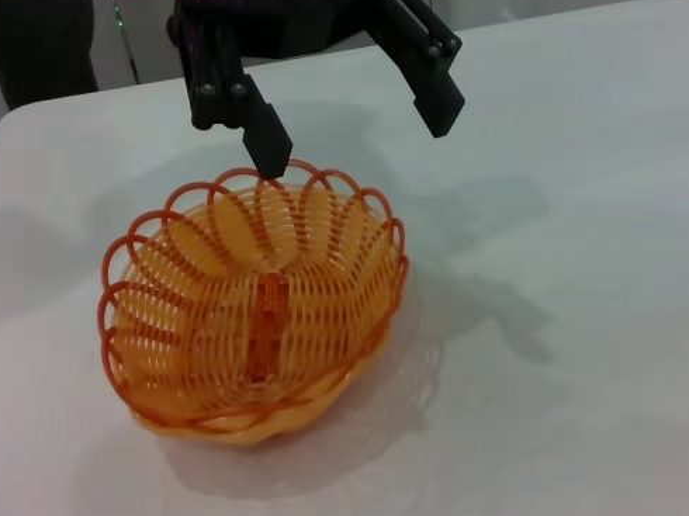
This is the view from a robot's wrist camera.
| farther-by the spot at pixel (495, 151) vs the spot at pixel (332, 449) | 0.202 m. |
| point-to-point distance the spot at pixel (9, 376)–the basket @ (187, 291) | 0.095 m. |
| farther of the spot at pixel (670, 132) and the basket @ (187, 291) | The spot at pixel (670, 132). |
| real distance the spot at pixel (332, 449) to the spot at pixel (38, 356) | 0.168 m. |
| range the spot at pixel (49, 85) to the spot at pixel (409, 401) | 0.943 m. |
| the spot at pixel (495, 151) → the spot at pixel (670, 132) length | 0.120 m. |
